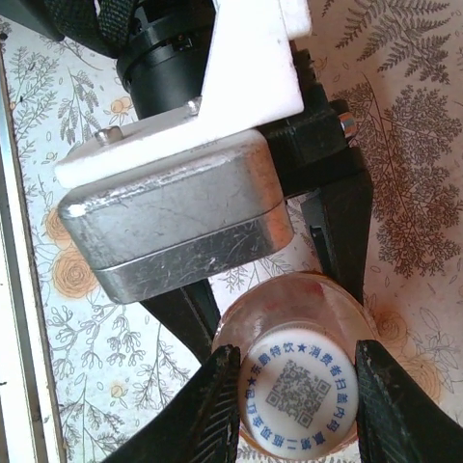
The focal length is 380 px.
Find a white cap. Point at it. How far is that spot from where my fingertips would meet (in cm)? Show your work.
Where the fingertips would meet: pixel (295, 360), depth ≈ 9.6 cm
White cap: pixel (298, 380), depth ≈ 8.7 cm
Ahead = object depth - fingertip depth = 8.7 - 9.6 = -0.9 cm
Right of the fingertips ≈ 0.0 cm
Down from the fingertips ≈ 0.1 cm
Straight-line distance = sqrt(ahead^2 + right^2 + down^2) = sqrt((-0.9)^2 + 0.0^2 + 0.1^2) = 0.9 cm
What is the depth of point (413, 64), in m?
0.287
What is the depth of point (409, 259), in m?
0.275
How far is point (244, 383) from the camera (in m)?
0.087
